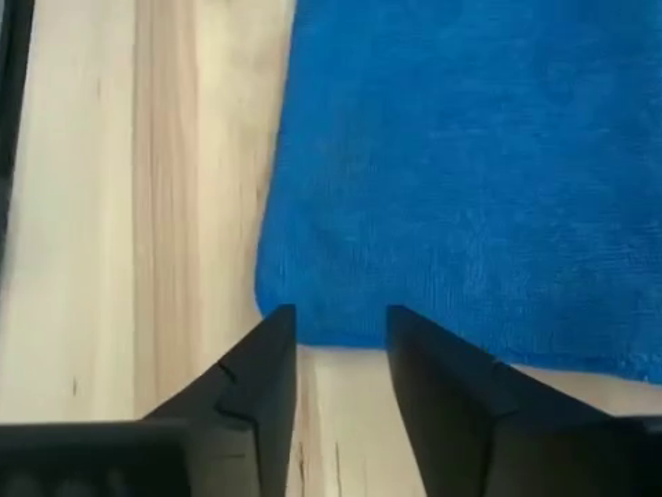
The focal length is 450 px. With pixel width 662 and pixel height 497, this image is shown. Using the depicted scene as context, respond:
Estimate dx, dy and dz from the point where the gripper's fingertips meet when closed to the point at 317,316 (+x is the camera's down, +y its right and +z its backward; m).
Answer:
(0.006, -0.010, -0.050)

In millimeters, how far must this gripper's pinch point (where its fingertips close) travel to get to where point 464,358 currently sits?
36

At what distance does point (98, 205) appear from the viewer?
19.2cm

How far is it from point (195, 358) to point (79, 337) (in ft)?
0.172

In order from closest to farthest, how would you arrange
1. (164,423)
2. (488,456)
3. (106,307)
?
(164,423) < (488,456) < (106,307)

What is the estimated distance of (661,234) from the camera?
0.146 meters

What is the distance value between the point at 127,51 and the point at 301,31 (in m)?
0.088

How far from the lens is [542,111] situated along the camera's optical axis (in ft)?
0.541

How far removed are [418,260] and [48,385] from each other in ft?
0.500

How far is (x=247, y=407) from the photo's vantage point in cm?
6.0

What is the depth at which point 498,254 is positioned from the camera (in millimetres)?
155

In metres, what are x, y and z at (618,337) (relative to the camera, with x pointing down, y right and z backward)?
(0.027, 0.087, -0.140)

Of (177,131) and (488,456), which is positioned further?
(177,131)

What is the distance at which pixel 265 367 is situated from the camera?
72 millimetres

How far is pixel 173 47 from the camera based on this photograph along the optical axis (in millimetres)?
208

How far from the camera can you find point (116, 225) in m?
0.187

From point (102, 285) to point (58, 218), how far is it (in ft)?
0.136

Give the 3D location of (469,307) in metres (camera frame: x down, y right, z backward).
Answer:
(0.020, 0.046, -0.152)

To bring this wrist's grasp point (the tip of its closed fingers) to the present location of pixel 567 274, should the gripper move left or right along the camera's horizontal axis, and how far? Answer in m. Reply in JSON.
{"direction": "right", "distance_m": 0.071}

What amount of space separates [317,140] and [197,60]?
76 mm

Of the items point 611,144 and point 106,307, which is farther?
point 106,307

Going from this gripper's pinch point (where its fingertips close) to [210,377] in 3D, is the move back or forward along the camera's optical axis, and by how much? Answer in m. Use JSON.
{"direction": "back", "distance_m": 0.042}

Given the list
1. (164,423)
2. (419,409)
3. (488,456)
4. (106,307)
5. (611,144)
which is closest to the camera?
(164,423)

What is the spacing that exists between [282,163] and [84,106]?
108 millimetres

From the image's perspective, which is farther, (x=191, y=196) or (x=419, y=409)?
(x=191, y=196)

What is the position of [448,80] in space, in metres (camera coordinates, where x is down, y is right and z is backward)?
(-0.065, 0.045, -0.175)

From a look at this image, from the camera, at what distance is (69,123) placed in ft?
0.680
